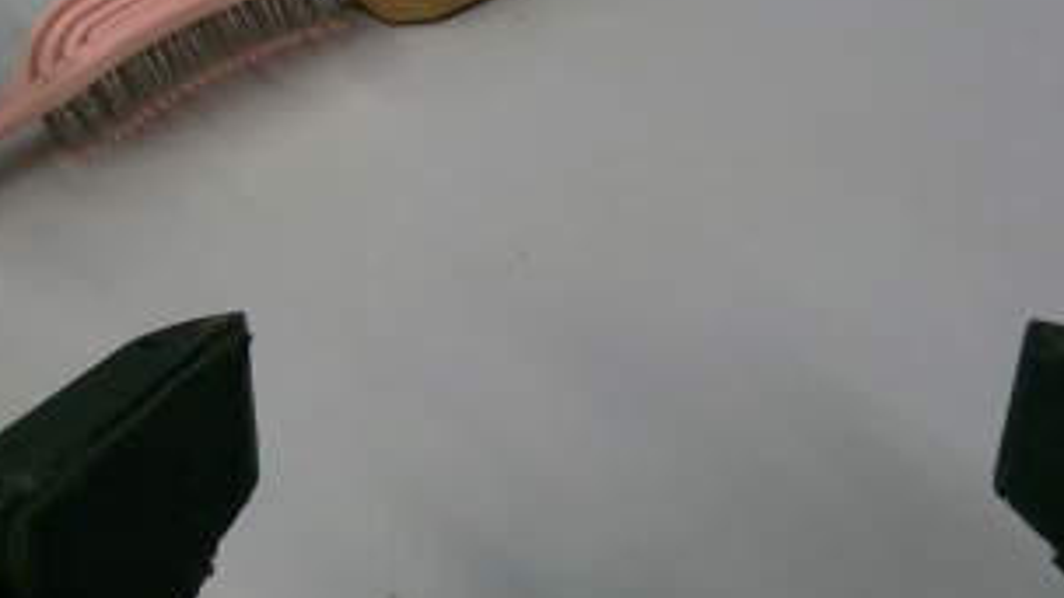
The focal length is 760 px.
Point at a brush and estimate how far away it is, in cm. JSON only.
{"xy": [218, 1], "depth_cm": 27.4}
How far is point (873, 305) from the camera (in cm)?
19.0
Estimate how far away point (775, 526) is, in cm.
15.6
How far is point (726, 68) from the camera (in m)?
0.263
